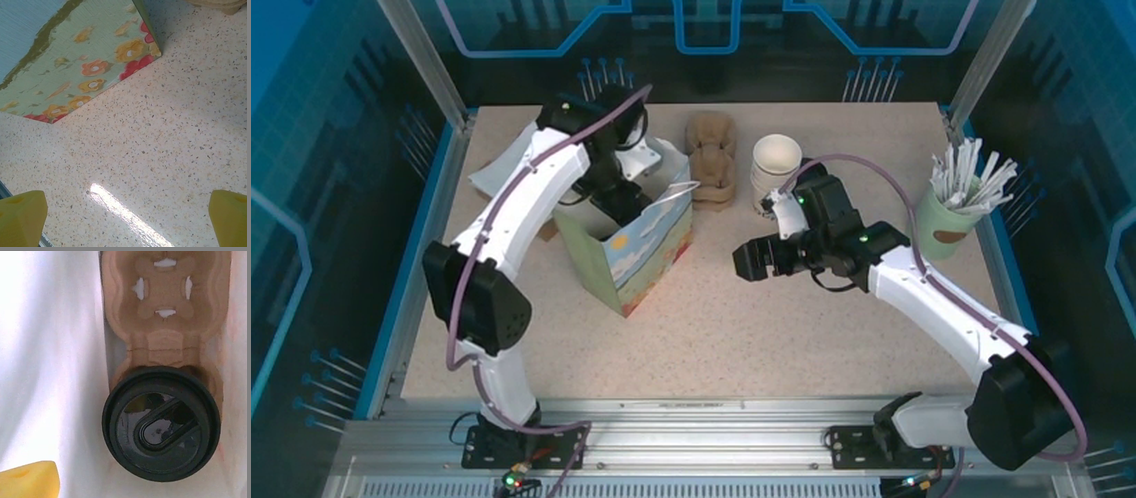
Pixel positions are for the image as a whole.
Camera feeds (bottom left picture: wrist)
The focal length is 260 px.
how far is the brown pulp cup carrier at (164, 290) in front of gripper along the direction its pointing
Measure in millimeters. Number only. 192
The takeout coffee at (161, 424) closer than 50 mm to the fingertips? no
